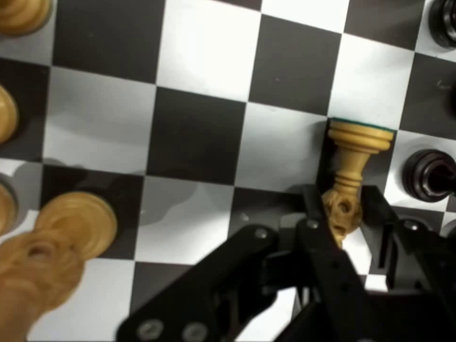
<question>Tell me if the dark square at (297, 50) is wider than 90 millimeters.</question>
<answer>no</answer>
<question>How far is the dark square at (297, 50) from me, looking through this camera?</question>
<answer>The depth is 160 millimeters.</answer>
<question>Estimate the distance from the camera to the chess board.</question>
<answer>Around 151 millimeters.</answer>
